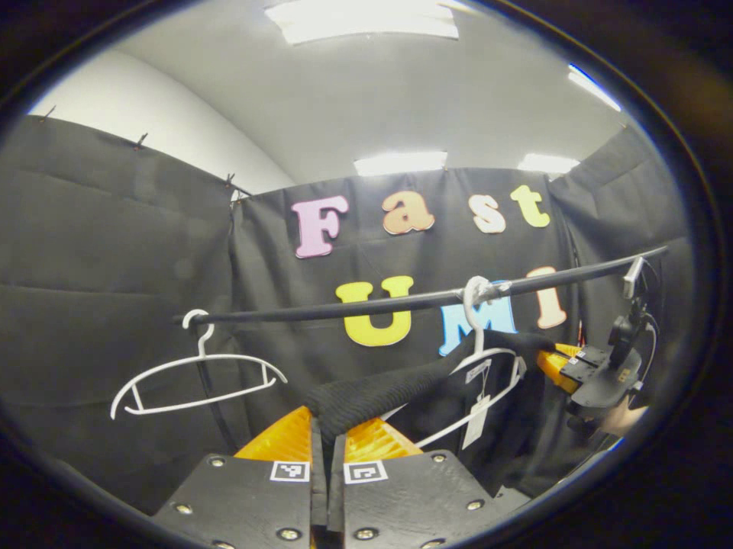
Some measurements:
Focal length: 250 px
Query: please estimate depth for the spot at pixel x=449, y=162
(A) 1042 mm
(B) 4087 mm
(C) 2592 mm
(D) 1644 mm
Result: (C) 2592 mm
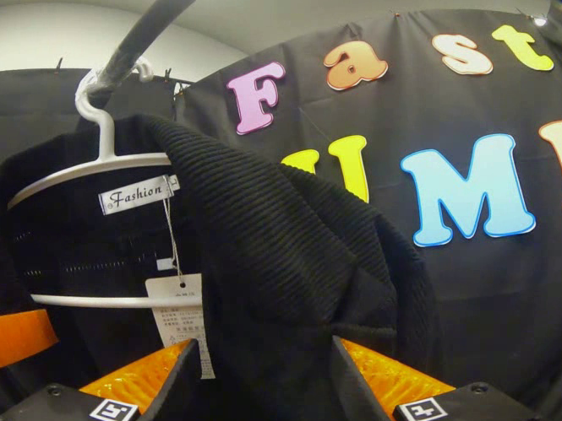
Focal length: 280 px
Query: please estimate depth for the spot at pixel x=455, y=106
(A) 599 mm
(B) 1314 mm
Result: (A) 599 mm
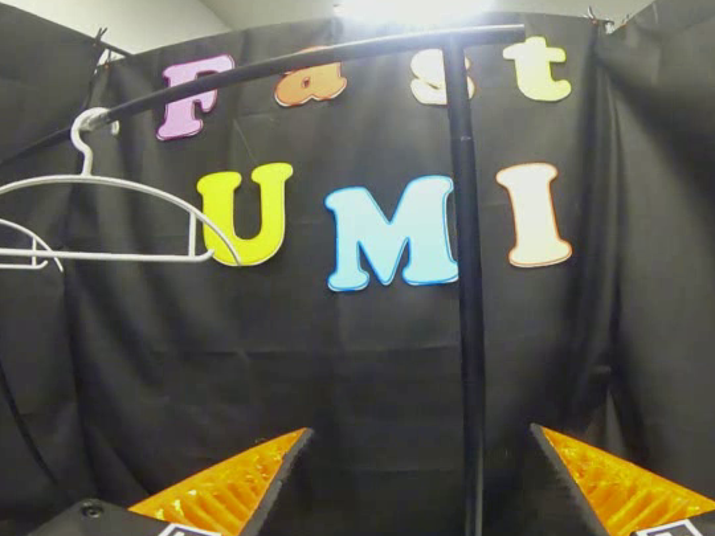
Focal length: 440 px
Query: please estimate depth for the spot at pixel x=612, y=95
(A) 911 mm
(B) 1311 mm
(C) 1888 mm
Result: (A) 911 mm
